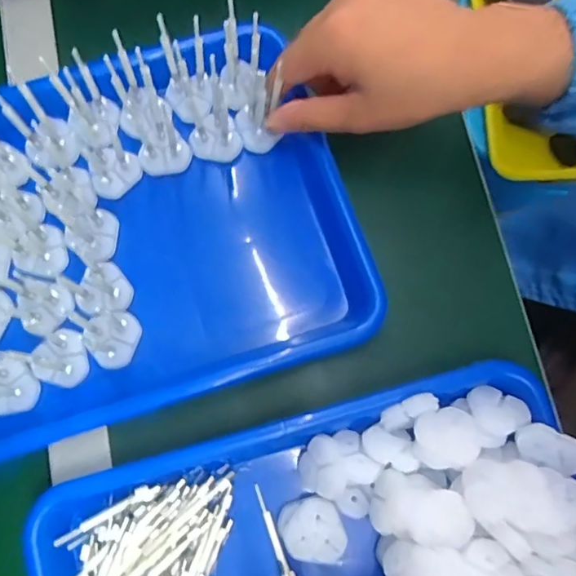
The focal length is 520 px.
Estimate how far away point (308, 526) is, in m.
0.32
